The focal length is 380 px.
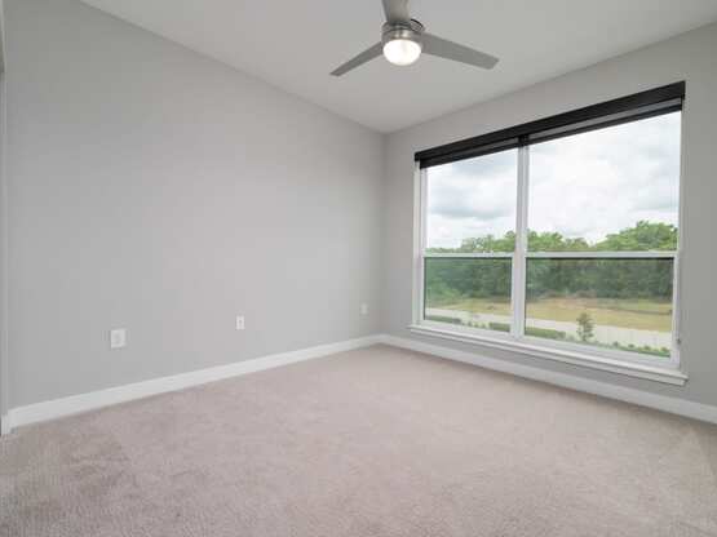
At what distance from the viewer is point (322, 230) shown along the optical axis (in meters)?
4.02

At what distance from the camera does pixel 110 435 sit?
86.9 inches

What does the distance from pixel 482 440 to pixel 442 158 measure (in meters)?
2.95

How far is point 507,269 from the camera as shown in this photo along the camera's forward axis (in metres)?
3.57

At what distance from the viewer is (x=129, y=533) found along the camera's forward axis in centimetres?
143

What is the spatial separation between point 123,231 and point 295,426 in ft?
5.93

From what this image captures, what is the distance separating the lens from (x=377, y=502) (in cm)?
158

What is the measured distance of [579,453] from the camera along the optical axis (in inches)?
76.8

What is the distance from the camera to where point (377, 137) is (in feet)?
15.0

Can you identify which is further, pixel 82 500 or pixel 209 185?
pixel 209 185

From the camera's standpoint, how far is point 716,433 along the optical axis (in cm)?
216

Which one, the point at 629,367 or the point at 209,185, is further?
the point at 209,185

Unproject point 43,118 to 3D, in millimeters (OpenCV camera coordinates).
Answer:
(-1941, -930, 2424)

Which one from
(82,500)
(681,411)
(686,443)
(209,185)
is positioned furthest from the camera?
(209,185)

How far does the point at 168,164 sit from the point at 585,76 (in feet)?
10.9

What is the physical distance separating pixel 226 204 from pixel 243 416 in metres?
1.74

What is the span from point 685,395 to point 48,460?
12.4 ft

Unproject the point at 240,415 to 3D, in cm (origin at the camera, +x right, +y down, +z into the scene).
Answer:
(-76, 96, 249)

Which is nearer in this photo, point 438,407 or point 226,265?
point 438,407

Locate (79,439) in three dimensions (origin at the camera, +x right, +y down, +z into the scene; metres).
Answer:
(-1.54, 0.95, 2.17)

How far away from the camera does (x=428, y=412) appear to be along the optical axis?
8.26 ft

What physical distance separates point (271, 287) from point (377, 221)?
1635 mm

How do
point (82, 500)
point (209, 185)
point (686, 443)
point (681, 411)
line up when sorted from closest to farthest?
point (82, 500) → point (686, 443) → point (681, 411) → point (209, 185)
